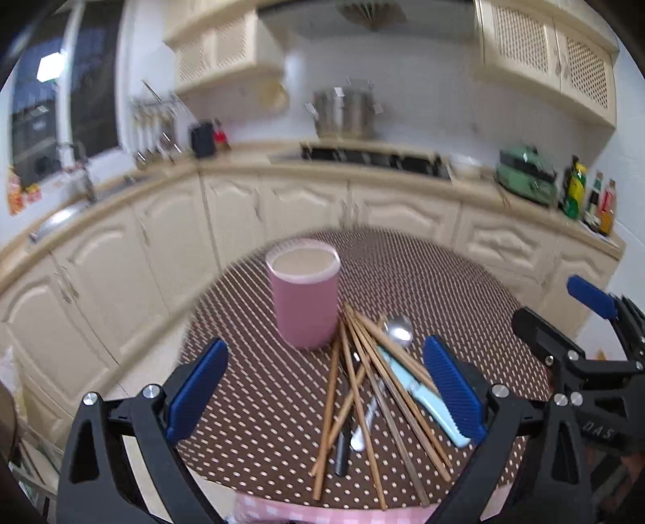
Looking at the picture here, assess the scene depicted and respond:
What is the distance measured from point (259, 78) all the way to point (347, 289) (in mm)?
1578

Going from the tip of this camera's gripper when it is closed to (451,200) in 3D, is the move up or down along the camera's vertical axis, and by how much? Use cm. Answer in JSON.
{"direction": "up", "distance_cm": 26.6}

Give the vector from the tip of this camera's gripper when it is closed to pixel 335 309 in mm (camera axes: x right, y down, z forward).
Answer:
(13, 10, 147)

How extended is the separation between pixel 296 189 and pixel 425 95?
86.2cm

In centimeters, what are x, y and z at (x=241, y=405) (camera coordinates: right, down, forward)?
(-8.6, 14.2, 22.2)

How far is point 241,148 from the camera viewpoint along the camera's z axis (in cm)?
149.2

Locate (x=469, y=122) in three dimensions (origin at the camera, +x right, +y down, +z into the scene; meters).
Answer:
(0.749, -0.756, 0.945)

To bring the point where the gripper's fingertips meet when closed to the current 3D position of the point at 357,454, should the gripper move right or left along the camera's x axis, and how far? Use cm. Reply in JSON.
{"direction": "right", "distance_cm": 3.3}

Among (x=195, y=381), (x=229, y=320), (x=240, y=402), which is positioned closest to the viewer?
(x=195, y=381)

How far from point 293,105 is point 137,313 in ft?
4.72

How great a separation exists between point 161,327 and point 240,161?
92.2cm

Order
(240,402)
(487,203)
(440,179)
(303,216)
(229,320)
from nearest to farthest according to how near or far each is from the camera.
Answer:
(240,402)
(229,320)
(487,203)
(440,179)
(303,216)

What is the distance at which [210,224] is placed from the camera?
1251 millimetres

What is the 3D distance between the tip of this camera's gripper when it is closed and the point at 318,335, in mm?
162

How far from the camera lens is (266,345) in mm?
293

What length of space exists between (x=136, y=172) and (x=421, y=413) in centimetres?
174.1

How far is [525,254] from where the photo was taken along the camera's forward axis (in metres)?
0.69

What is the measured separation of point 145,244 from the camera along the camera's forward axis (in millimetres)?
892

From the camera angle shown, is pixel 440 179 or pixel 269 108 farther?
pixel 269 108

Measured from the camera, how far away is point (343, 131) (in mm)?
949

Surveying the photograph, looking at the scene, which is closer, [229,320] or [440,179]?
[229,320]

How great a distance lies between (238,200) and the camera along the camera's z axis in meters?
1.09

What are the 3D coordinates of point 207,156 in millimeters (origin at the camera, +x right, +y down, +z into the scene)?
(-684, -663, 1236)

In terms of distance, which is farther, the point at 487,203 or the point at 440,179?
the point at 440,179

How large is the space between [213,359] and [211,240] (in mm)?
1360

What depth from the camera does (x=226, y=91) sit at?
1.34 metres

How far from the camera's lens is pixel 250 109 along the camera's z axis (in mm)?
1377
